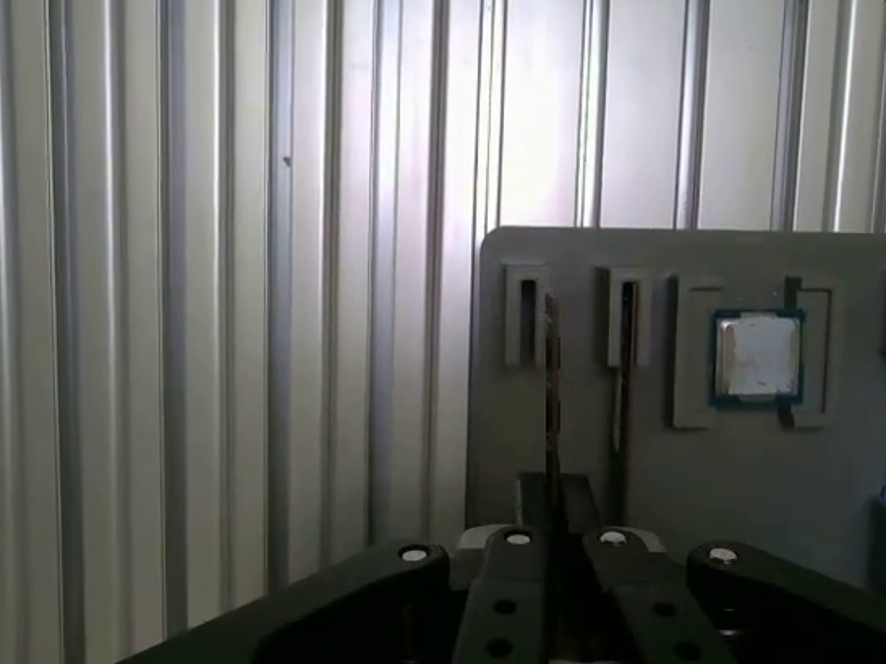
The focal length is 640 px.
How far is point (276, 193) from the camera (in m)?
0.242
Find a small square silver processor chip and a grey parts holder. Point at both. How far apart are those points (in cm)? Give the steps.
Small square silver processor chip: pixel (757, 344), depth ≈ 23.6 cm
Grey parts holder: pixel (783, 481), depth ≈ 25.3 cm
Gap in the image plane ≈ 5.8 cm
Depth gap = 25.3 - 23.6 = 1.7 cm
Distance = √(gap in the image plane² + depth gap²) = √(5.8² + 1.7²) = 6.0 cm
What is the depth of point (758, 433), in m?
0.251
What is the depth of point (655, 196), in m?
0.248
